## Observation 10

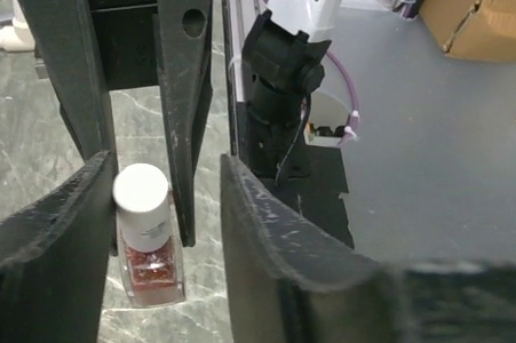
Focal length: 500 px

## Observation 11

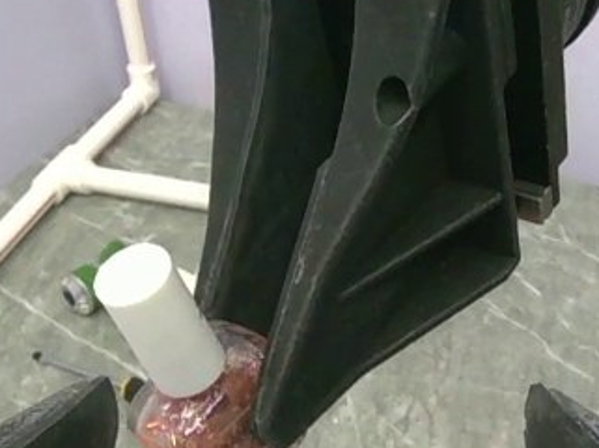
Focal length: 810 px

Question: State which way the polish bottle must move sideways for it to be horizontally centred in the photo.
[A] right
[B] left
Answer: [A] right

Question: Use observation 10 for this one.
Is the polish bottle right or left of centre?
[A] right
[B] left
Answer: [B] left

